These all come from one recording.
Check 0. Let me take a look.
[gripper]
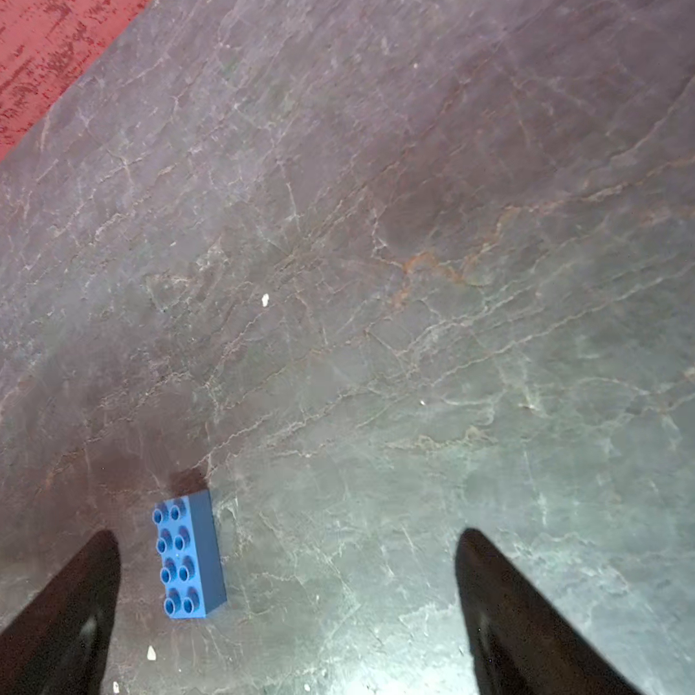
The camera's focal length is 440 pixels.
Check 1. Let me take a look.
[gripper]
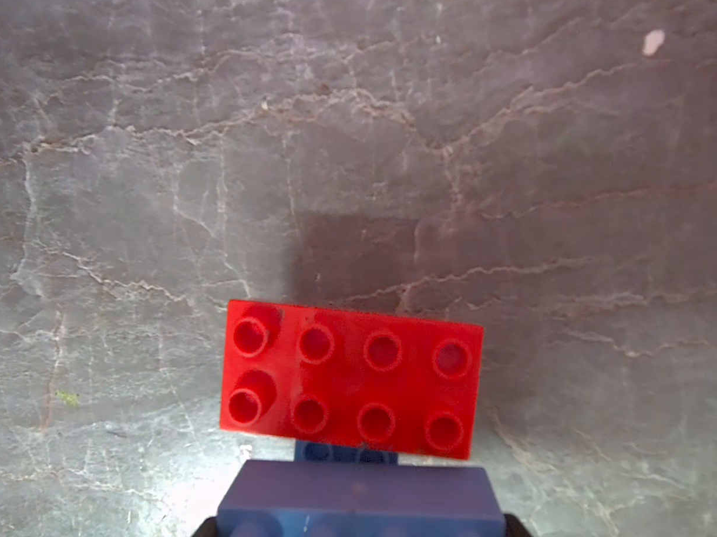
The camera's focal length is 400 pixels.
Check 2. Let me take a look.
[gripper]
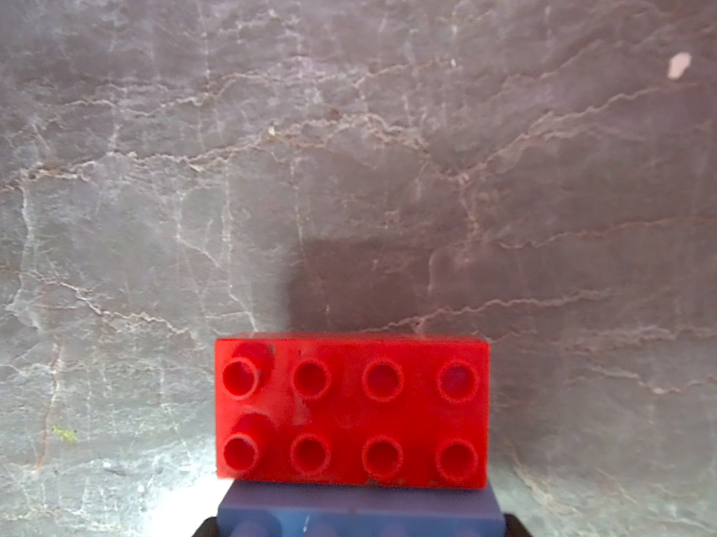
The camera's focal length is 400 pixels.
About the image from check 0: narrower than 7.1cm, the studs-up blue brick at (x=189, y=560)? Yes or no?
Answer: Yes.
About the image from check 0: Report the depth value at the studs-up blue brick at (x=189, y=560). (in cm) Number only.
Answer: 26.4
